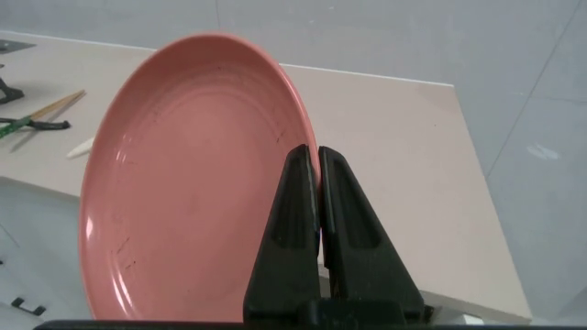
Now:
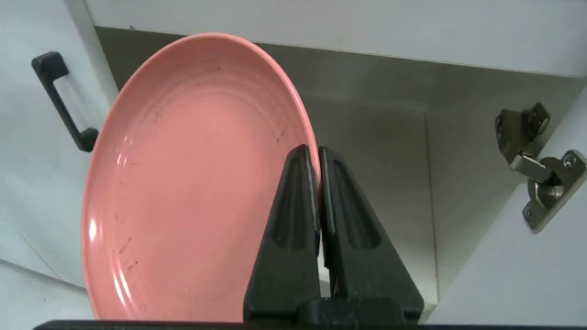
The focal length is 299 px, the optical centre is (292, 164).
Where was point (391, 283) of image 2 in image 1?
on the gripper
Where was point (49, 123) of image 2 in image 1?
hidden
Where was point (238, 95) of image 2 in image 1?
moved
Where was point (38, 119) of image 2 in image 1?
hidden
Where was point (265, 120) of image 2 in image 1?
moved
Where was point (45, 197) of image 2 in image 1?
hidden
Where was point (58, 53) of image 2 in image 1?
hidden
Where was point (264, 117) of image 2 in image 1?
moved
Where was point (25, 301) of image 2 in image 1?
out of view
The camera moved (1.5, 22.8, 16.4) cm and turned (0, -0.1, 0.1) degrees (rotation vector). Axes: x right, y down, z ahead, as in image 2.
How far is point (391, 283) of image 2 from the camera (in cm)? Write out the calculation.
In image 1: it moves with the camera, so can't triangulate
Depth ~ 7.1 cm
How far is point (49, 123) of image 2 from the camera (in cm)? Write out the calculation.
In image 1: hidden, so can't triangulate
Depth ~ 31.8 cm
